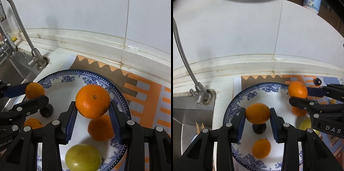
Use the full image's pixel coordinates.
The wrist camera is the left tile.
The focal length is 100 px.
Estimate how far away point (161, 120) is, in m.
0.138
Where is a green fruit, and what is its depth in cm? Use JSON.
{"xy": [83, 158], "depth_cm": 8.6}
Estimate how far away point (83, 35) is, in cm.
23.5
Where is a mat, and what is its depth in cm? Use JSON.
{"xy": [164, 95], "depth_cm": 16.5}
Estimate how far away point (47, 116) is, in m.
0.156
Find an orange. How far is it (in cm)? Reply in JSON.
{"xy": [92, 101], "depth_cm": 9.8}
